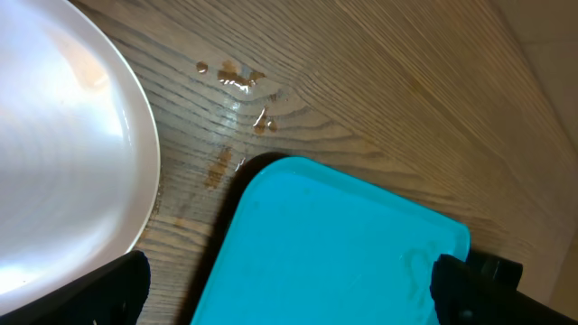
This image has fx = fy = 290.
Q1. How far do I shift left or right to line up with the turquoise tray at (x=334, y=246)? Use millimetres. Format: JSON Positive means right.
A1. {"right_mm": 47}

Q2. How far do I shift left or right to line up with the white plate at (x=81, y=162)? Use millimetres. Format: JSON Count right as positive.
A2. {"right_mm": -121}

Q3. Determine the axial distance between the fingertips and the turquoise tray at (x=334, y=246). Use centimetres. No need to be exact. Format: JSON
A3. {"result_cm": 17}

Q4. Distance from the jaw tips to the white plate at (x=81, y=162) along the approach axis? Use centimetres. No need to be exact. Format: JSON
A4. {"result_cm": 8}

